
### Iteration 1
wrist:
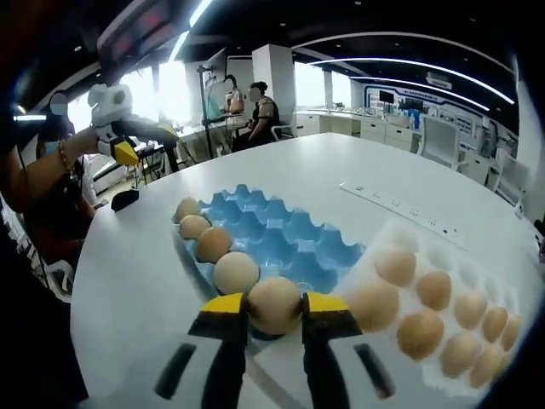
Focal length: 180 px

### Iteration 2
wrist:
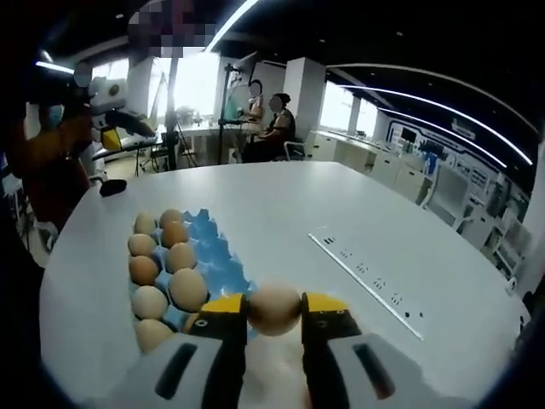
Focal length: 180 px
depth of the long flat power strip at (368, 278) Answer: around 0.247 m
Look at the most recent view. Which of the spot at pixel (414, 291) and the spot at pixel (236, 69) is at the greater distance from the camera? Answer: the spot at pixel (236, 69)
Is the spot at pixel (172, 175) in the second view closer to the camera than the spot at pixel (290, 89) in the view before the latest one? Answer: yes
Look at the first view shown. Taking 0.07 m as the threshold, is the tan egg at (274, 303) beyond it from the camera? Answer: yes
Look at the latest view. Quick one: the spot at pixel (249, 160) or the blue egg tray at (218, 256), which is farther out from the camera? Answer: the spot at pixel (249, 160)
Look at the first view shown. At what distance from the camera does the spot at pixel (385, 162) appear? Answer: around 0.492 m
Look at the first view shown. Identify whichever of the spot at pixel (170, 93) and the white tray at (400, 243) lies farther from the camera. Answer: the spot at pixel (170, 93)
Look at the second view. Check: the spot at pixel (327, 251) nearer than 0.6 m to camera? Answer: yes
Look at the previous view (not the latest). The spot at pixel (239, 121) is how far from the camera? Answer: around 1.937 m
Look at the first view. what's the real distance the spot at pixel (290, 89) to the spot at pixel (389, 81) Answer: around 4.562 m
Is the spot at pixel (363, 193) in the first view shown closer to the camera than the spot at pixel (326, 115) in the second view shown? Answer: yes
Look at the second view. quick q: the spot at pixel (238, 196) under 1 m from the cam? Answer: yes
